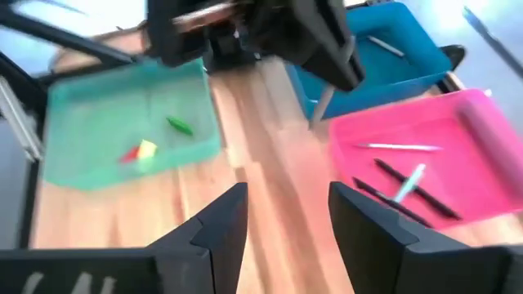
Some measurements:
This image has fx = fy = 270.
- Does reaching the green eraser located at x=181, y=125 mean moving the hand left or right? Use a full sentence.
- With respect to the fingers, the green eraser located at x=181, y=125 is located on the left.
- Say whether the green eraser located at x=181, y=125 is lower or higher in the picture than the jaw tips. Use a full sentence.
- In the picture, the green eraser located at x=181, y=125 appears higher than the jaw tips.
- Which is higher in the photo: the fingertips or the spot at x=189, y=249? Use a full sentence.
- In the photo, the fingertips appear higher than the spot at x=189, y=249.
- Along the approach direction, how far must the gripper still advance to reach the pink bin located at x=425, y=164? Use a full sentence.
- Ignoring sideways offset, the pink bin located at x=425, y=164 is ahead of the fingertips along the gripper's axis by 296 mm.
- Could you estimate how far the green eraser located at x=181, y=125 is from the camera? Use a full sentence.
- The green eraser located at x=181, y=125 appears at a camera distance of 459 mm.
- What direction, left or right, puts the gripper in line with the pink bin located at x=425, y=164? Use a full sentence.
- Relative to the end effector, the pink bin located at x=425, y=164 falls on the right.
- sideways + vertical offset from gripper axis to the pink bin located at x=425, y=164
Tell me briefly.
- Move the gripper 247 mm right and 121 mm down.
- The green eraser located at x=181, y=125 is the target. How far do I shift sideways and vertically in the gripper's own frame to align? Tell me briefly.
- It's 160 mm left and 69 mm down.
